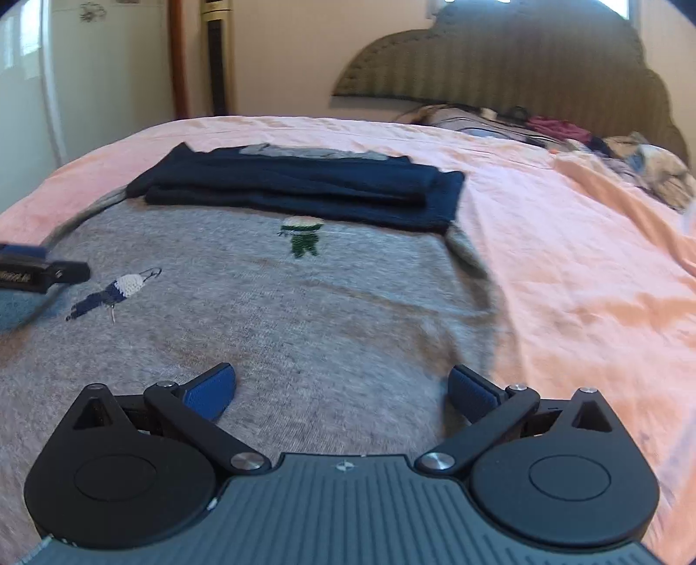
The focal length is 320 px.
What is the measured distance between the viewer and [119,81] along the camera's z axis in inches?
32.74

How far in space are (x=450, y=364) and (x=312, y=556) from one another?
133mm

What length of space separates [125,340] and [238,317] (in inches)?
2.86

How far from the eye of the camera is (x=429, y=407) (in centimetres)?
13.7

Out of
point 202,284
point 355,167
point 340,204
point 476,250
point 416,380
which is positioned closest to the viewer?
point 416,380

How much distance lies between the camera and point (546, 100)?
1.037m

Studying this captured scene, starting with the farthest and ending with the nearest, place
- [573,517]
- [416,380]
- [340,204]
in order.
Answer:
[340,204]
[416,380]
[573,517]

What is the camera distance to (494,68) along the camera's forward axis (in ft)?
3.304

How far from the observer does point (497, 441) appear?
6.6 cm

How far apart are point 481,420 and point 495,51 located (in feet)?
4.851

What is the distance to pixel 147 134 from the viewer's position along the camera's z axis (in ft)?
2.012

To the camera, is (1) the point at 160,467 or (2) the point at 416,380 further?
(2) the point at 416,380

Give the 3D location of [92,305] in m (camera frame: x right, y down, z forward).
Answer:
(-0.180, 0.009, 0.179)

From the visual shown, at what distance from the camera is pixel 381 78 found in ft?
3.676

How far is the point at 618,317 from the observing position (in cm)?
17.6

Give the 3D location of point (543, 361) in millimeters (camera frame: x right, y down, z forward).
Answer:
(109, 38, 153)

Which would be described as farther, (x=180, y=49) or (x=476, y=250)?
(x=180, y=49)

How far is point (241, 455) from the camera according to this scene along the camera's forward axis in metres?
0.060

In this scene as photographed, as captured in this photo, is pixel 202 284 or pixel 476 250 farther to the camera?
pixel 476 250

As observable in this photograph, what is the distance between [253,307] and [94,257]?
18.0cm

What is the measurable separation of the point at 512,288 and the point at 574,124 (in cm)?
149.5

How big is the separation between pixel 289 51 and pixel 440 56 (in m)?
0.636

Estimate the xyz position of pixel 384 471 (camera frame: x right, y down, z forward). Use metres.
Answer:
(0.008, 0.035, 0.056)
